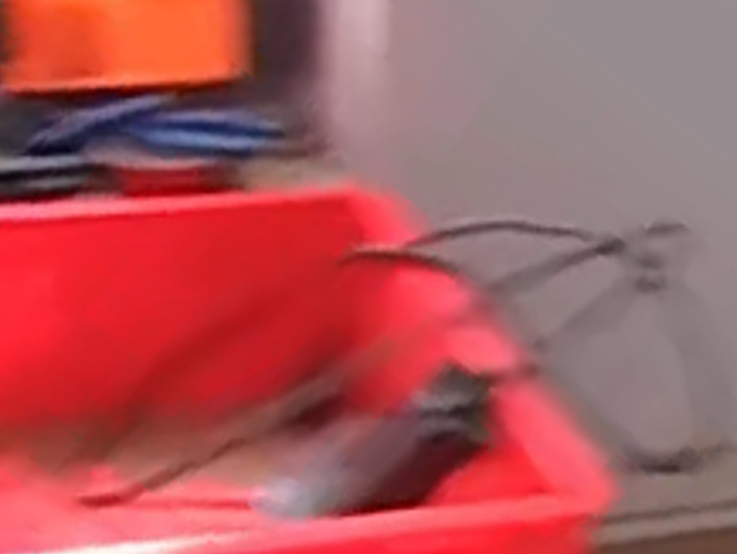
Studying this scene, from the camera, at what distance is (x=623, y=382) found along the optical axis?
1.095 m

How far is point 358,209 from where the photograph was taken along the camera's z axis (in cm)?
117.7

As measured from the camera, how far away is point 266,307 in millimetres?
1154

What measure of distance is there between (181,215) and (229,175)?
39 mm

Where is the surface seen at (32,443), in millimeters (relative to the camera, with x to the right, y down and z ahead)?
(-188, 94, 1116)

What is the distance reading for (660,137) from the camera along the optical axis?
4.408 ft

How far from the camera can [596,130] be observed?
132.4cm

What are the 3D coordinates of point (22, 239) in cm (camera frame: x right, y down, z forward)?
(-19.3, -2.0, 112.3)

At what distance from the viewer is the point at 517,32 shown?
50.05 inches

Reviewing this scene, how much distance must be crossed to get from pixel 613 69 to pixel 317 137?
0.216m

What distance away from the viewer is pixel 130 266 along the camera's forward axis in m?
1.135

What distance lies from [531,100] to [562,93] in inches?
0.96

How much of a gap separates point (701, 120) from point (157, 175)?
39.8 cm

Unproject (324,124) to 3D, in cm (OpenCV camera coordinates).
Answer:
(-2.7, -9.7, 125.9)

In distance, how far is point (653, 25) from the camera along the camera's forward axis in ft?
4.270

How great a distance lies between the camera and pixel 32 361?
3.679 feet

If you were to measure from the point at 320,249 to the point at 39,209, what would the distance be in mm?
162

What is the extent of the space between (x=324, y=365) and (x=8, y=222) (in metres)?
0.200
